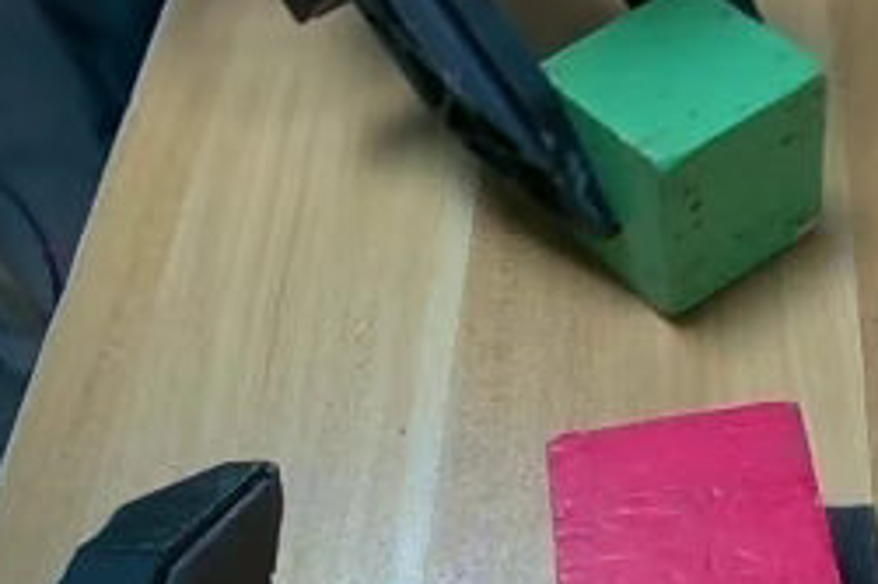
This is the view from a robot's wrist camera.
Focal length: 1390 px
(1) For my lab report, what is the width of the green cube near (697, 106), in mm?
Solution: About 43 millimeters
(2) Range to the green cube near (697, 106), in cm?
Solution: About 24.4 centimeters
